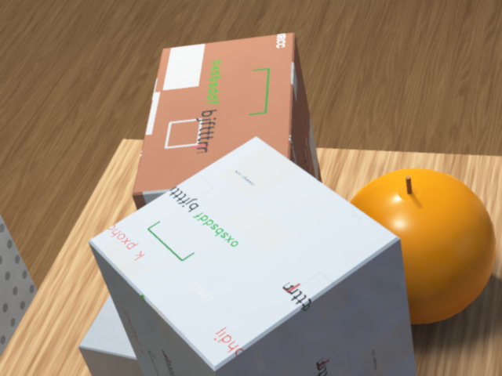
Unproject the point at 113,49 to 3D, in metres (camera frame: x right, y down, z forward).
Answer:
(-0.281, -0.283, 2.030)

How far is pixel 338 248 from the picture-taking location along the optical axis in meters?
0.298

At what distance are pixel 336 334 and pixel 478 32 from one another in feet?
5.336

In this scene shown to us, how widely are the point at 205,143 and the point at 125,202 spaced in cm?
24.5

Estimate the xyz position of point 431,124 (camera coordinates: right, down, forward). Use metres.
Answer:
(0.303, -0.106, 1.673)

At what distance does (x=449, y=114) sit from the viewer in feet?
5.525

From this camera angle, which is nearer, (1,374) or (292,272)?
(292,272)

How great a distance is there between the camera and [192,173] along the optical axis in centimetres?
39.1

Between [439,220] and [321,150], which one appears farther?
[321,150]

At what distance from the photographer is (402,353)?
33.0cm

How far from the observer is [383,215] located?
48.4cm

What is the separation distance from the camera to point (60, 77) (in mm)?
1988

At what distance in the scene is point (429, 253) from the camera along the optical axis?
473 millimetres

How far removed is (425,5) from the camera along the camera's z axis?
6.366ft

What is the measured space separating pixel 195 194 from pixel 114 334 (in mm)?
195

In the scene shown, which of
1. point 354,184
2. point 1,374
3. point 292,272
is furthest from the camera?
point 354,184

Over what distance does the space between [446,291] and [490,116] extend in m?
1.233

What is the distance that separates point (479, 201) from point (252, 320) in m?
0.246

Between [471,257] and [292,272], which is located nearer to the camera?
[292,272]

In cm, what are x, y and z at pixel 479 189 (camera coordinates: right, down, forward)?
(13.5, 0.1, 58.8)

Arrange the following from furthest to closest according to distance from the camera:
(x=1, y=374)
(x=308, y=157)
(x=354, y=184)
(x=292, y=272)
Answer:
(x=354, y=184), (x=1, y=374), (x=308, y=157), (x=292, y=272)

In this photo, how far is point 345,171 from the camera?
0.622m

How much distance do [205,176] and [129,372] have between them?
0.649 feet
